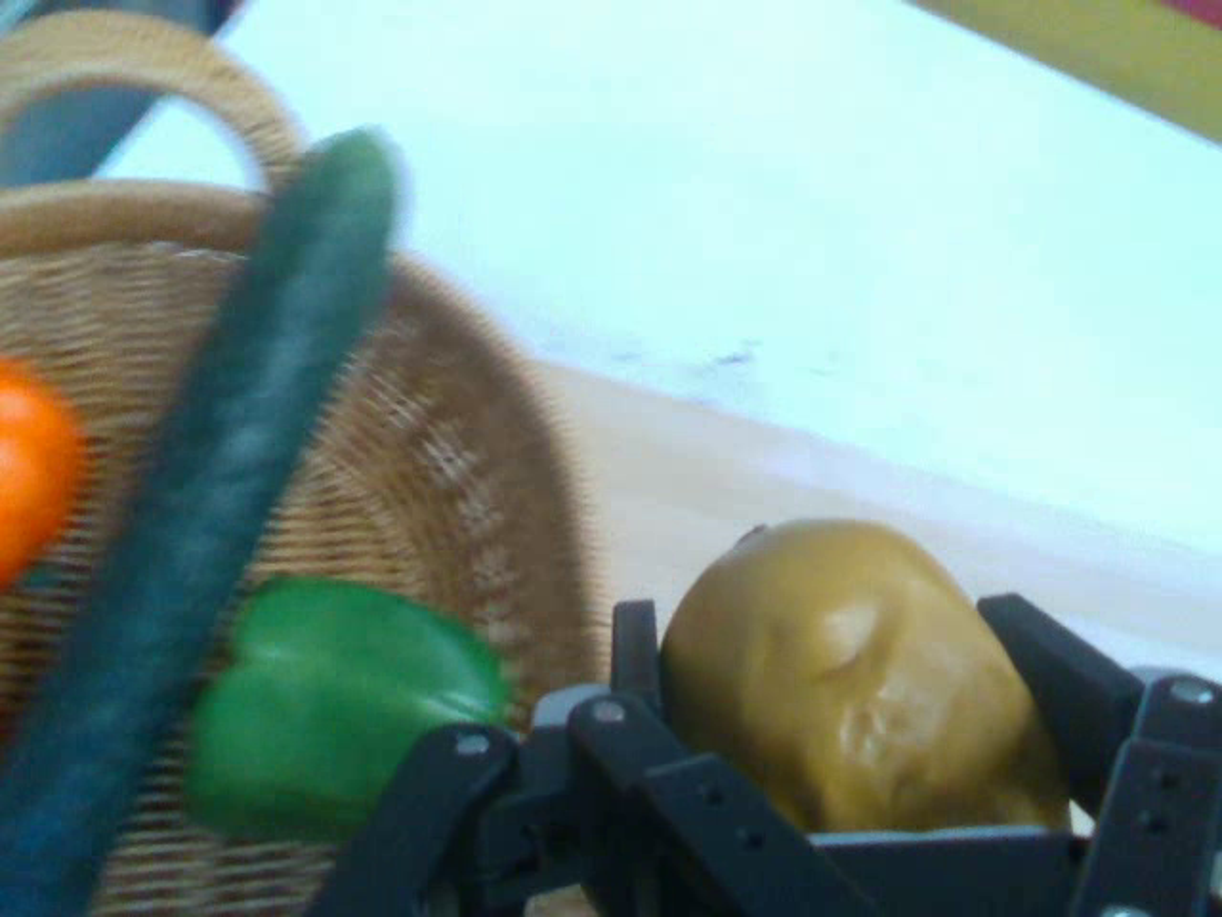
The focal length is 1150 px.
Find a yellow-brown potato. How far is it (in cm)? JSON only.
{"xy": [862, 681], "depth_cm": 14.3}
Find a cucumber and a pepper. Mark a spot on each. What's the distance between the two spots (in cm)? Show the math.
Cucumber: pixel (210, 495), depth ≈ 29.1 cm
Pepper: pixel (335, 700), depth ≈ 30.3 cm
Difference in the image plane ≈ 6.1 cm
Depth difference = 30.3 - 29.1 = 1.2 cm
Total distance = √(difference in the image plane² + depth difference²) = √(6.1² + 1.2²) = 6.2 cm
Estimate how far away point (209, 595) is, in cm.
29.6
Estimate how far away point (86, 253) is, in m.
0.343
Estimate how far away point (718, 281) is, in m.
0.484
